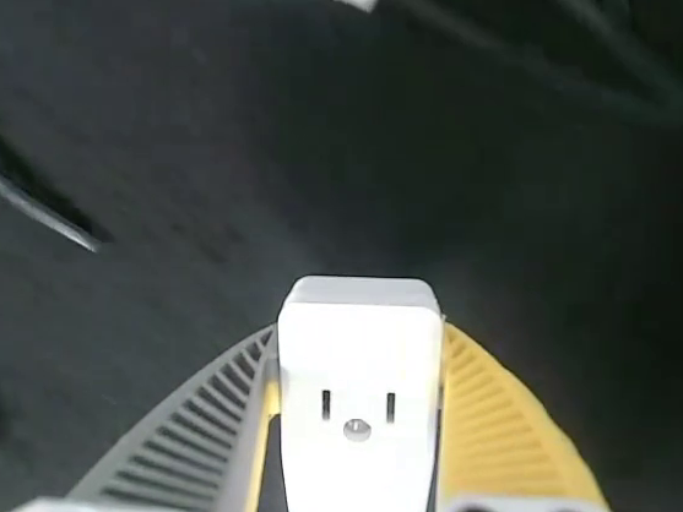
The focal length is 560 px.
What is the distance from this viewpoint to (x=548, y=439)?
0.092 m

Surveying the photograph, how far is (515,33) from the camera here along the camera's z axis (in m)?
0.133

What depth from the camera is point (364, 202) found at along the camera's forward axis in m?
0.149

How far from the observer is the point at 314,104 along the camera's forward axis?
5.53 inches

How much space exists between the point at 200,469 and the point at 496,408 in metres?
0.052

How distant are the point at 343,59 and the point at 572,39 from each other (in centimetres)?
5.4

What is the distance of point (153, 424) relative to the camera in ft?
0.311

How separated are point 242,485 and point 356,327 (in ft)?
0.123

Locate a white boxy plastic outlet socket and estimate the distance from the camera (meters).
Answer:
(357, 392), 0.118 meters

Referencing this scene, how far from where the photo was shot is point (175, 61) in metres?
0.138

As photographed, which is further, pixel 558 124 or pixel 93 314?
pixel 93 314

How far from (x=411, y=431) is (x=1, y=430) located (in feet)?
0.458

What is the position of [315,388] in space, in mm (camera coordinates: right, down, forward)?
(-5, 28, 118)

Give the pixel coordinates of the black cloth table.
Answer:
(177, 175)

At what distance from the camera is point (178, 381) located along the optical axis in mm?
171

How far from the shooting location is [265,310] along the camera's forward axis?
161 millimetres

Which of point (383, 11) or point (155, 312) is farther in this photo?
point (155, 312)

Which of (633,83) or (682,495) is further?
(682,495)

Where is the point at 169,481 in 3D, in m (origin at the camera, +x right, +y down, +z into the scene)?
(-0.026, 0.034, 0.084)
